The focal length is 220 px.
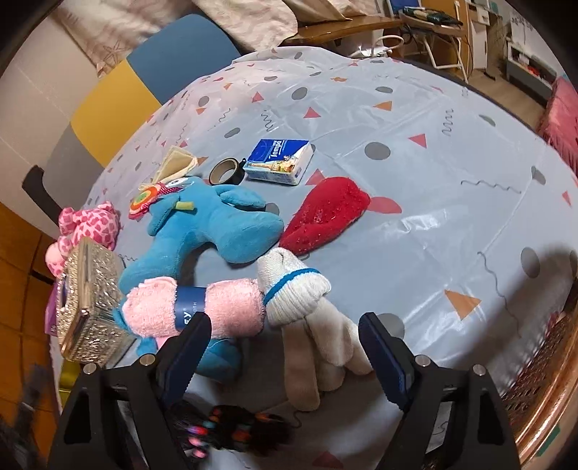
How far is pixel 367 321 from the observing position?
95 millimetres

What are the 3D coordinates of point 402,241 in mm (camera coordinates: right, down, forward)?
(99, -9, 168)

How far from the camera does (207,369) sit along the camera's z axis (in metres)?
0.15

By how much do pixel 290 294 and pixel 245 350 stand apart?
3.24 inches

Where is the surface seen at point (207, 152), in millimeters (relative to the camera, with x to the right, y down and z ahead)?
(-132, -172, 338)

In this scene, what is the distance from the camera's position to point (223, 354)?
6.26 inches

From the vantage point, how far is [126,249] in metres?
0.33

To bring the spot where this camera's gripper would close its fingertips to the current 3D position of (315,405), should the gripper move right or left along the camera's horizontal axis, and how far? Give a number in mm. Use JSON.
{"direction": "right", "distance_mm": 22}

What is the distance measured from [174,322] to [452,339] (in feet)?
0.70

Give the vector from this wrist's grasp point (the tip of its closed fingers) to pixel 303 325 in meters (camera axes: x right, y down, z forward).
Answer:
(0.012, 0.012, 0.011)

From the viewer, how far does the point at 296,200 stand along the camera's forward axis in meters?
0.23

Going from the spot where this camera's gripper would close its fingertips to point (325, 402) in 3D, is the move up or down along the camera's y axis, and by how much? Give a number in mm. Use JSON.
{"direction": "down", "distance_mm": 76}

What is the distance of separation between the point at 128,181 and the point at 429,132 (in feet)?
2.15

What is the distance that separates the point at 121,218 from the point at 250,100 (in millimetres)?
359

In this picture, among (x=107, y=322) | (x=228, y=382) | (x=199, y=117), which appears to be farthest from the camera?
(x=199, y=117)

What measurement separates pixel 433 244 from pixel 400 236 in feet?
0.10

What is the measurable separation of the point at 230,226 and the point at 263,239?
0.103ft

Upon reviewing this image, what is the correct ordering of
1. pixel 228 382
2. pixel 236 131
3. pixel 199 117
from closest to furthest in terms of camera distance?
pixel 228 382 → pixel 236 131 → pixel 199 117

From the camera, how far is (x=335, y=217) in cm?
17.3

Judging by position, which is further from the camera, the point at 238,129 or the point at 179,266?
the point at 238,129

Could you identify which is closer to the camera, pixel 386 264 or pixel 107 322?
pixel 386 264

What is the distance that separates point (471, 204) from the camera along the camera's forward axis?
0.491 ft

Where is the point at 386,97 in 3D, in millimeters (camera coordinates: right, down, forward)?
(155, -235, 249)

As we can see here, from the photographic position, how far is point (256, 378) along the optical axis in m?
0.17

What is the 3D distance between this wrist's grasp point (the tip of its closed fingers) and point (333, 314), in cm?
3.4

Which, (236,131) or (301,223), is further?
(236,131)

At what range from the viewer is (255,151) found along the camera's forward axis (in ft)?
0.82
